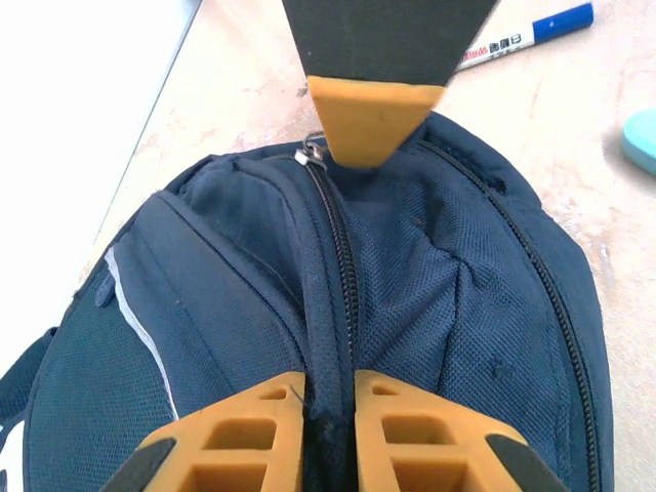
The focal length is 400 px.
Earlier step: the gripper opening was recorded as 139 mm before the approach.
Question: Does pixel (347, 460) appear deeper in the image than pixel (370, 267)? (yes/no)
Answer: No.

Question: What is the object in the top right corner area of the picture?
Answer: It is a marker pen with a white body and a blue cap.

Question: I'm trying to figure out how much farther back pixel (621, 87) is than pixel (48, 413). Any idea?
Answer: 3.5cm.

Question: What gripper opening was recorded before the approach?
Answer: The recorded gripper opening was 139 mm.

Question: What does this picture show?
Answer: A dark blue fabric bag with zippers sits on a pale, mottled surface, with yellow gripper fingers at the bottom edge and a black and yellow part hanging in at the top.

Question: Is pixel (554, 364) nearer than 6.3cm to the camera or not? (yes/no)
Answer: No.

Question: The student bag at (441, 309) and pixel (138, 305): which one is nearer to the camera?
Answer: The student bag at (441, 309).

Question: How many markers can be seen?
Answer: There is one marker.

